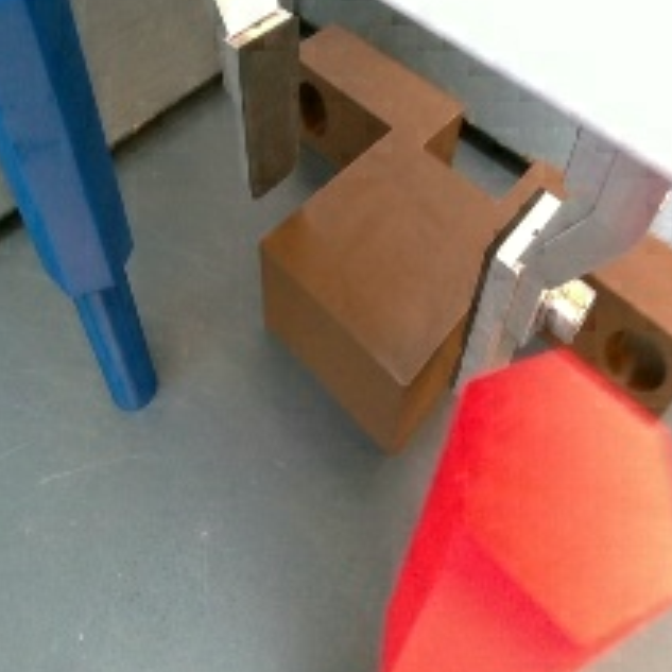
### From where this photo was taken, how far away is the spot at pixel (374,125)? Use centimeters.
Roughly 20.2 cm

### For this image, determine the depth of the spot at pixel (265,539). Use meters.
Roughly 0.143 m

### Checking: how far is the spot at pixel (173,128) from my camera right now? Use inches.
Roughly 9.3 in

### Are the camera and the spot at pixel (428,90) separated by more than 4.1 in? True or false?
True

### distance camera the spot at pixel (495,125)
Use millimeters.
Roughly 235 mm

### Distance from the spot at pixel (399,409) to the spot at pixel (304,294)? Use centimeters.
Roughly 3.9 cm

